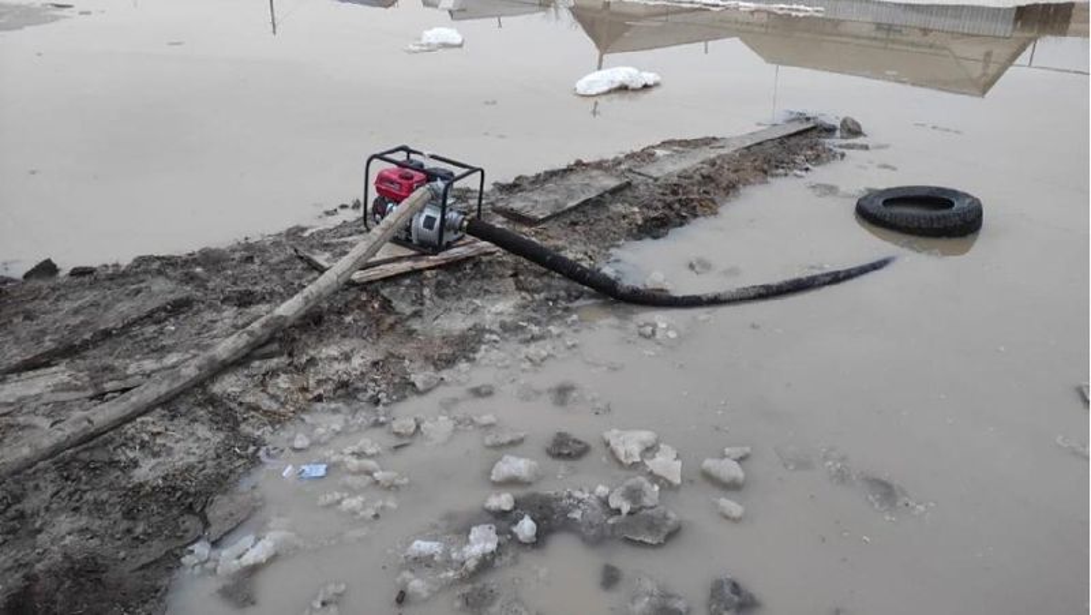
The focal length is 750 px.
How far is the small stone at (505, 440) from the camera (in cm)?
354.9
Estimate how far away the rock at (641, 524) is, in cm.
308.6
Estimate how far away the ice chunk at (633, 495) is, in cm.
320.8
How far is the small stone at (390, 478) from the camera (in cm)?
325.4
